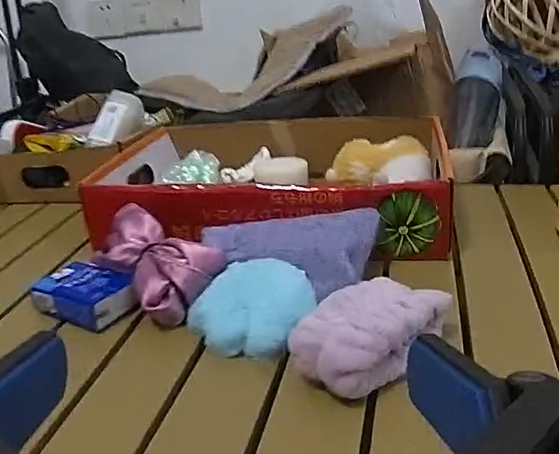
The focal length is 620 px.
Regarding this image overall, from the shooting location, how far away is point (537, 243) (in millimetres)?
518

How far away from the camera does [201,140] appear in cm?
73.9

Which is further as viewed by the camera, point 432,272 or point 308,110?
point 308,110

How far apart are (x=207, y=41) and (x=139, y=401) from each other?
3.311 feet

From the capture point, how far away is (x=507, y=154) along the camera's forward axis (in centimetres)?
70.6

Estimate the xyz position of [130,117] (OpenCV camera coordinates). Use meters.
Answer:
(-0.177, -0.130, 0.720)

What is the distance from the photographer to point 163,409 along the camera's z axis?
35.4cm

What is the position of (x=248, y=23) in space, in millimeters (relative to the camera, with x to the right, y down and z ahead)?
(-60, -409, 1210)

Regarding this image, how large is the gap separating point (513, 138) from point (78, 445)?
56.2 cm

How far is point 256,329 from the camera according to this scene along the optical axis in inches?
15.67

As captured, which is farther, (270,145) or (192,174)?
(270,145)

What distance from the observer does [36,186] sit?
0.73 m

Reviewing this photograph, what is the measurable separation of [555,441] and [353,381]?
266 millimetres

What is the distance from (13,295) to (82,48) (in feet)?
2.32

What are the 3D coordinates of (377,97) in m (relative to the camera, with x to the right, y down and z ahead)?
(0.137, -0.178, 0.846)

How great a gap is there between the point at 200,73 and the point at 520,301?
3.219ft

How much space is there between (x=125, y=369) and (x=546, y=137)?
1.669 feet

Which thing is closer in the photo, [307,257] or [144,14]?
[307,257]

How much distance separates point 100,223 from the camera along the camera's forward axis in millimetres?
552

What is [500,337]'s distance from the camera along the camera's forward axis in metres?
0.39

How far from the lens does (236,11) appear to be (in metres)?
1.21

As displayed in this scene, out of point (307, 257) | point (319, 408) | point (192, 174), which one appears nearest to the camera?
point (319, 408)

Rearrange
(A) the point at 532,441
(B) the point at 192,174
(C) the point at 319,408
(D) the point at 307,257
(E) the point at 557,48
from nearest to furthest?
(A) the point at 532,441 → (C) the point at 319,408 → (D) the point at 307,257 → (B) the point at 192,174 → (E) the point at 557,48
